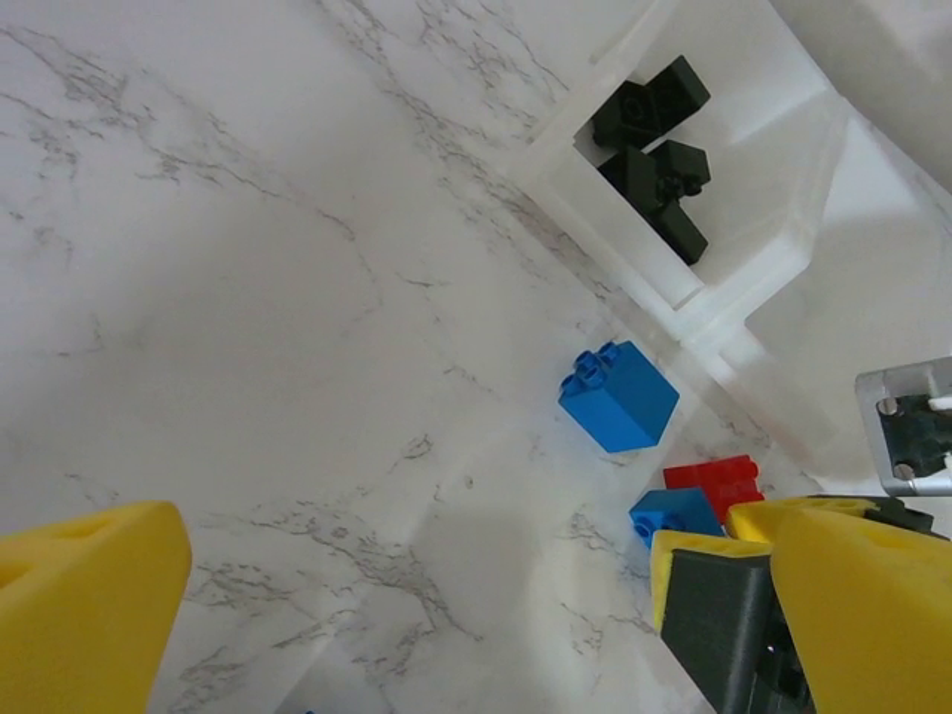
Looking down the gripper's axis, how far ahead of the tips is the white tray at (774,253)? 18.9 centimeters.
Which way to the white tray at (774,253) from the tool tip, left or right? Right.
